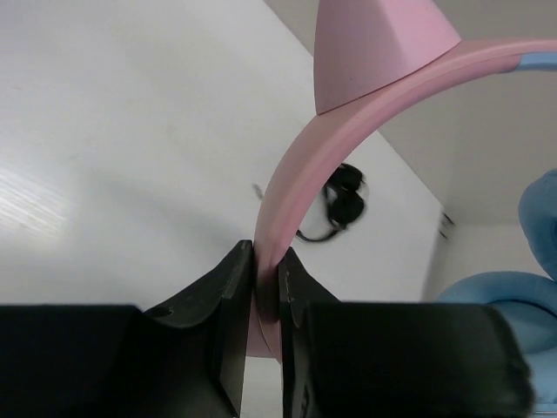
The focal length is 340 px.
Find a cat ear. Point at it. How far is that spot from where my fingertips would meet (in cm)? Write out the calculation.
Where the fingertips would meet: at (264, 250), depth ≈ 14.9 cm
Cat ear: at (374, 43), depth ≈ 10.8 cm
Forward = object depth - fingertip depth = 10.8 - 14.9 = -4.1 cm
Right of the fingertips ≈ 3.7 cm
Down from the fingertips ≈ -7.0 cm
Straight-line distance = √(forward² + right² + down²) = √((-4.1)² + 3.7² + (-7.0)²) = 8.9 cm
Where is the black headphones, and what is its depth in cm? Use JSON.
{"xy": [339, 205], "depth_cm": 65.5}
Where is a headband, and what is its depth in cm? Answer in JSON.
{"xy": [296, 183], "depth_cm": 11.2}
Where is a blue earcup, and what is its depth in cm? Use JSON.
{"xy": [513, 296], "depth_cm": 18.3}
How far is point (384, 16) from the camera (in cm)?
10.8
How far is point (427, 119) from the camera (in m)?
0.703
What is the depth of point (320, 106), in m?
0.120
